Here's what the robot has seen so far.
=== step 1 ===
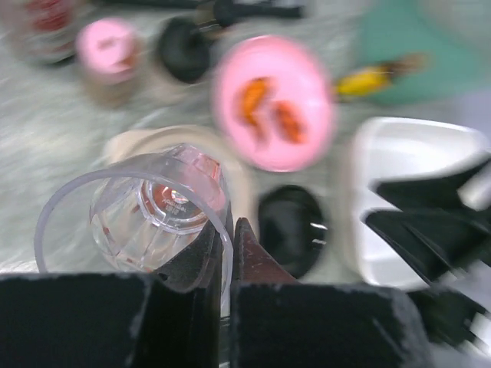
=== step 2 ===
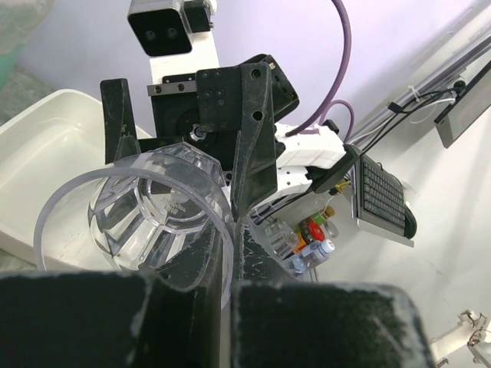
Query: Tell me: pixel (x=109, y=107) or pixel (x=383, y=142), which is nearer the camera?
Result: pixel (x=109, y=107)
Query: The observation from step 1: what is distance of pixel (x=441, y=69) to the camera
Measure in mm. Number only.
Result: 423
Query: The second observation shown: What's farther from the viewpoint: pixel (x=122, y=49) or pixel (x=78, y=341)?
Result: pixel (x=122, y=49)
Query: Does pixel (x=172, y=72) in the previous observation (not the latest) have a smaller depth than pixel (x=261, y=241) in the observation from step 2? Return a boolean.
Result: true
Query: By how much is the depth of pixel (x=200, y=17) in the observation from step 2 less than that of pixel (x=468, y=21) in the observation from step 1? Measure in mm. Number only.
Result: 128
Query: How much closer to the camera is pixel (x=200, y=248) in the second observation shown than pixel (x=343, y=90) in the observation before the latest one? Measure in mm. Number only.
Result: 390
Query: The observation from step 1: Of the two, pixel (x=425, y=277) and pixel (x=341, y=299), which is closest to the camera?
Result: pixel (x=341, y=299)
